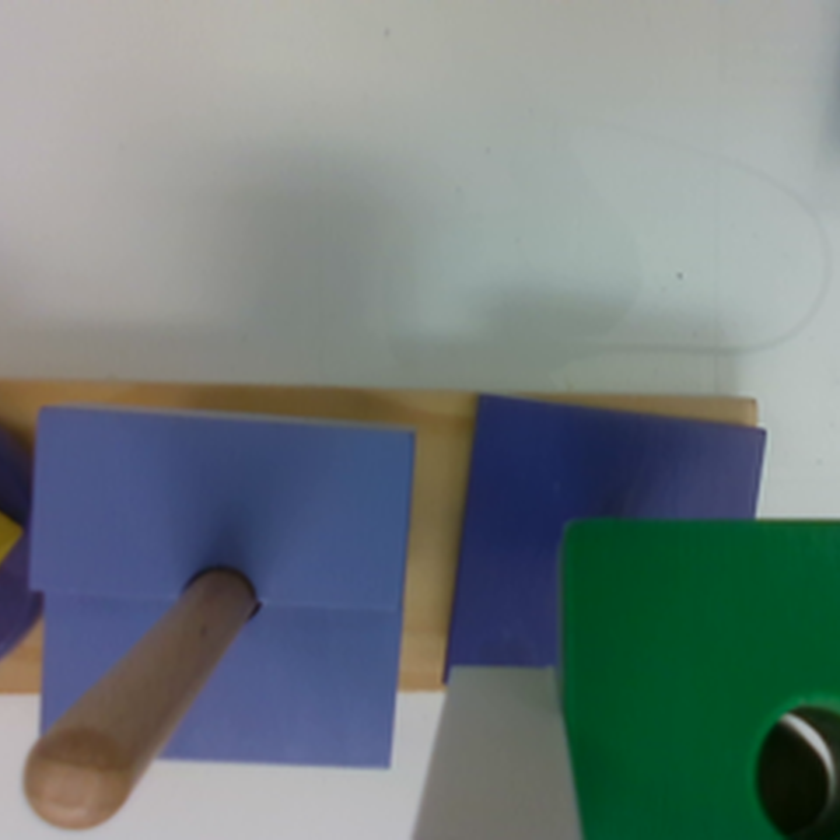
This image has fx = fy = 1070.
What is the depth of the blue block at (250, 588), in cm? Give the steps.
Physical span: about 7.5 cm
Edge pixels: (33, 575), (400, 598)
Apparent span = sqrt((400 - 33)^2 + (598 - 575)^2) = 368 px
Depth = focal length * physical span / apparent span = 1070 * 7.5 / 368 = 21.8 cm
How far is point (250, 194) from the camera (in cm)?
31.2
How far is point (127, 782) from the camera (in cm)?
13.9
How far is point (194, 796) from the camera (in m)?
0.319
